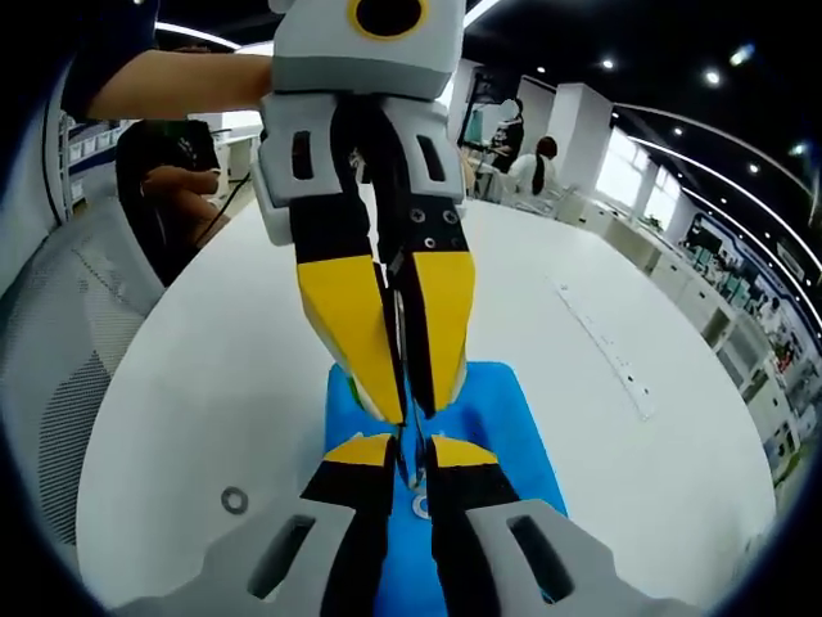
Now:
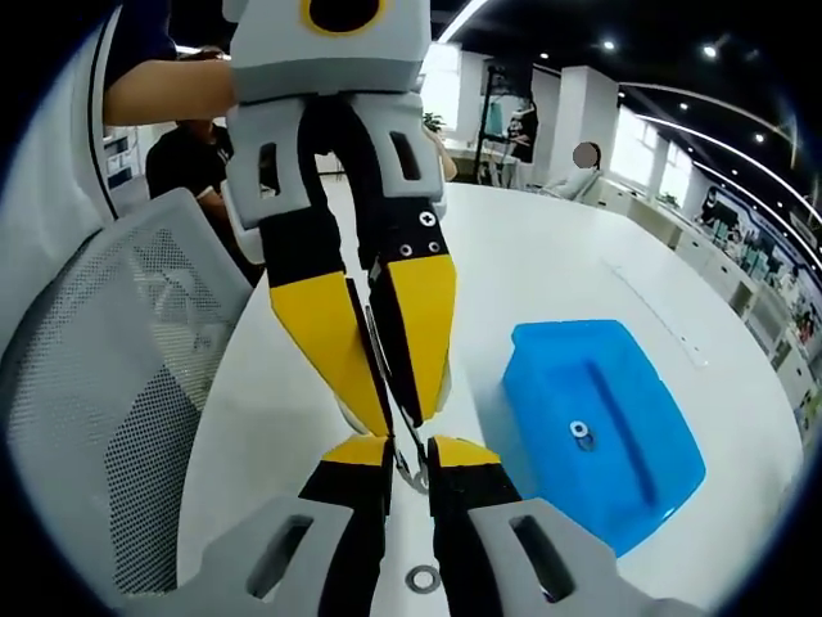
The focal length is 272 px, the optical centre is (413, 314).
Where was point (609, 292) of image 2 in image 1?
[540, 319]
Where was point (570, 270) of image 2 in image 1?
[497, 291]
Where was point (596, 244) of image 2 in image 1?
[546, 262]
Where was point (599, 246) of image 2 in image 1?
[549, 264]
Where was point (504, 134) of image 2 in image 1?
[484, 142]
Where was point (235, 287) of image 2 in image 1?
[149, 290]
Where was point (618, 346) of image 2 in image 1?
[501, 398]
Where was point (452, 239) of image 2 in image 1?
hidden
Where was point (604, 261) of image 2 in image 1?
[548, 282]
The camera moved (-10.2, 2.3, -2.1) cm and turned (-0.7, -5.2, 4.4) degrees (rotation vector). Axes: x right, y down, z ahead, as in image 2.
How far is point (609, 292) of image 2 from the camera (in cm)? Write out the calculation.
In image 1: (540, 319)
Lens distortion: too large to triangulate
Estimated depth ≈ 33.7 cm
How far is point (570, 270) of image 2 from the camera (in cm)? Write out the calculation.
In image 1: (497, 291)
Lens distortion: too large to triangulate
Estimated depth ≈ 37.4 cm
